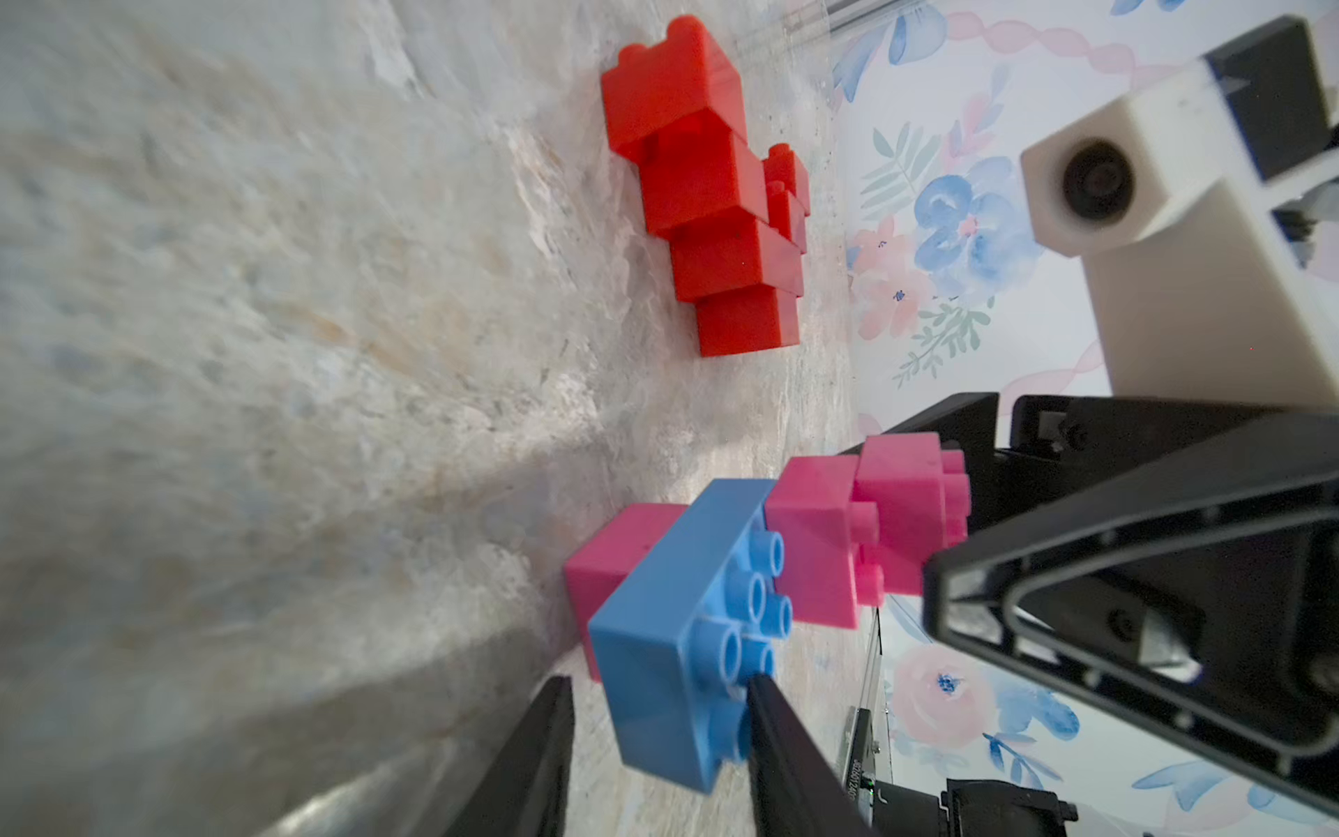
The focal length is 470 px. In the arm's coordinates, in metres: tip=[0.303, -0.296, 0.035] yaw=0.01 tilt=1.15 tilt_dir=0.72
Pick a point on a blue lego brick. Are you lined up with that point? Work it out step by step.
Blue lego brick: pixel (674, 653)
Going straight down, the gripper lands at: (568, 671)
Error right in the image ≈ -0.019 m (measured parallel to the ground, though from here the point appears right of the landing spot)
Error up in the image ≈ 0.012 m
Image right, in the arm's axes = (cos(yaw), sin(yaw)) = (cos(0.01), sin(0.01)) = (1.000, 0.010)
Image up, in the arm's axes = (-sin(yaw), cos(yaw)) = (-0.010, 1.000)
Move = error right * image right + error up * image up = -0.019 * (1.000, 0.010) + 0.012 * (-0.010, 1.000) = (-0.019, 0.012) m
New position = tip + move = (0.303, -0.296) + (-0.019, 0.012) = (0.284, -0.284) m
Distance to move = sqrt((-0.019)^2 + 0.012^2) = 0.022 m
Lined up (within 0.02 m)? 0.022 >= 0.02, so no
